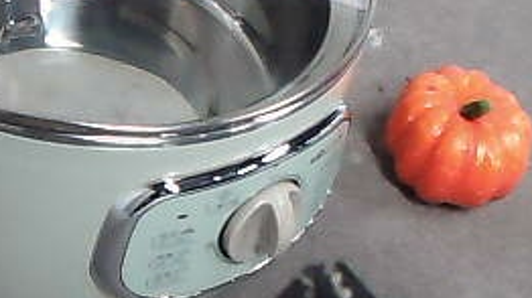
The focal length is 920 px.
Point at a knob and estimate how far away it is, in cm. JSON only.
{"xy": [262, 228], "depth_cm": 36.0}
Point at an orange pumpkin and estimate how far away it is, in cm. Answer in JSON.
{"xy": [461, 136], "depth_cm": 49.1}
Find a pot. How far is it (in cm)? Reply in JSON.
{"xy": [63, 11], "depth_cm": 49.4}
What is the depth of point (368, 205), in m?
0.502
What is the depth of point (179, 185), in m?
0.326
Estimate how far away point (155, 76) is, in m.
0.512
